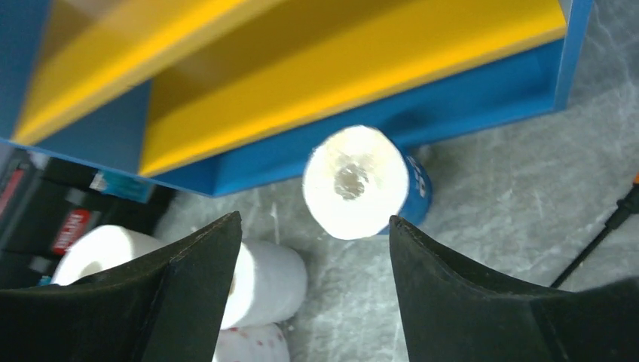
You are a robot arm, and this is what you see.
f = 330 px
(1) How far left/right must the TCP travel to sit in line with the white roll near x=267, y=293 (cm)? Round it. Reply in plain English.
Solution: Roughly 6 cm to the left for the white roll near x=267, y=293.
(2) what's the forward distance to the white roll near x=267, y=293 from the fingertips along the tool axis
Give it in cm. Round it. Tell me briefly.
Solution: 6 cm ahead.
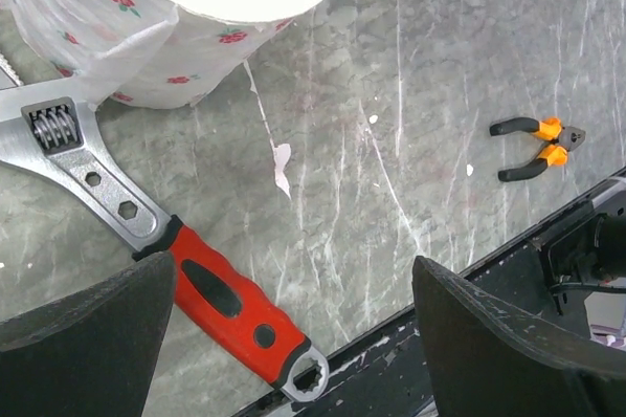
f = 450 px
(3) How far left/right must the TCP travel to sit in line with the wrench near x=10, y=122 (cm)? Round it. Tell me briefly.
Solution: Roughly 12 cm to the left for the wrench.
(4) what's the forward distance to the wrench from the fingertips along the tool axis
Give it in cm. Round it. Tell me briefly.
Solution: 7 cm ahead.
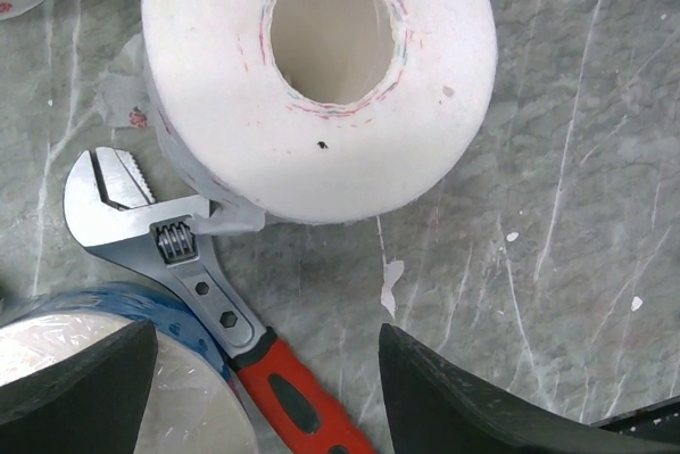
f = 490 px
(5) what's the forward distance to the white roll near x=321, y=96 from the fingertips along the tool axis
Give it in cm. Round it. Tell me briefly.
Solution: 6 cm ahead.
